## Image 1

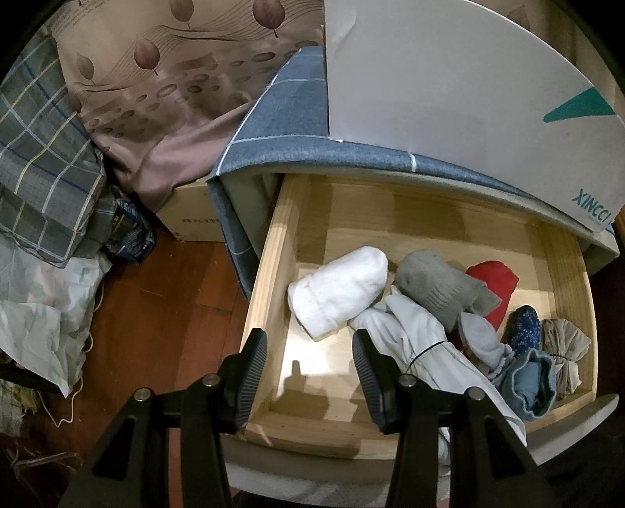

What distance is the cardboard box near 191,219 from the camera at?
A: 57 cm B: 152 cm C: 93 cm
A

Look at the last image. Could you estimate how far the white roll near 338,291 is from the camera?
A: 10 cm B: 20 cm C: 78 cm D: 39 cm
B

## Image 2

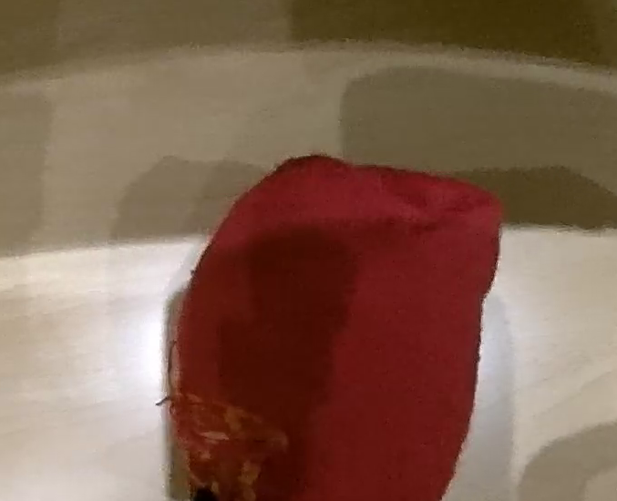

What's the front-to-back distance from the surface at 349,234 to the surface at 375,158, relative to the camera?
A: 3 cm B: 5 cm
B

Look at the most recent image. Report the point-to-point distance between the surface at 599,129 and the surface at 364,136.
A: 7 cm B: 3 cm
A

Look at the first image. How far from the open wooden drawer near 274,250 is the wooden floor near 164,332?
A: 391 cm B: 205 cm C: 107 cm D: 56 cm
D

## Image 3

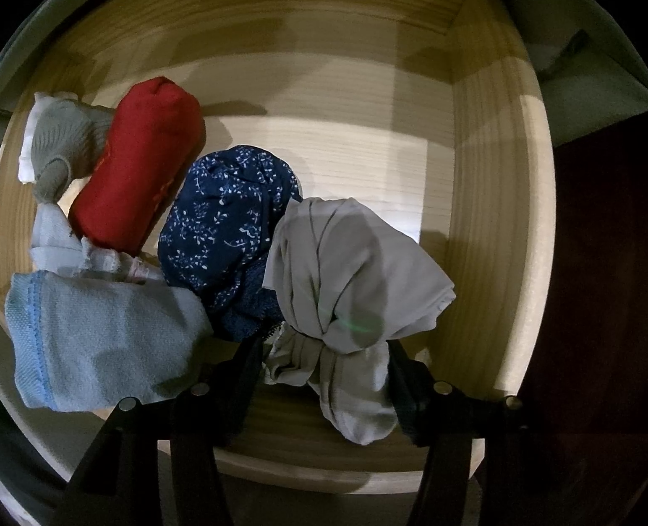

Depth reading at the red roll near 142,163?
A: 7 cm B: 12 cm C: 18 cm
B

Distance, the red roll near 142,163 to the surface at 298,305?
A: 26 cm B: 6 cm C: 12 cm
C

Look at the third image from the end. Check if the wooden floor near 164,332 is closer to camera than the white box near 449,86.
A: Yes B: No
B

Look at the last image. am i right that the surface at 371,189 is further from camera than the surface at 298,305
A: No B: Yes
B

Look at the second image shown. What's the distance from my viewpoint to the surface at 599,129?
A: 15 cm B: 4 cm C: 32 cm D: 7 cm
A

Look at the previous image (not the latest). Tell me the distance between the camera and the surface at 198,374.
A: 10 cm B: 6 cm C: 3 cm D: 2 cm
A

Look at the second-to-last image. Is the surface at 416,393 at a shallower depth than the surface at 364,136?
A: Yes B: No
A

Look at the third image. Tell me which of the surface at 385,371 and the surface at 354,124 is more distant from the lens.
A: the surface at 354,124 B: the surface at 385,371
A

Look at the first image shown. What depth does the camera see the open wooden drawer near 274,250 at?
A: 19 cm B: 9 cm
A

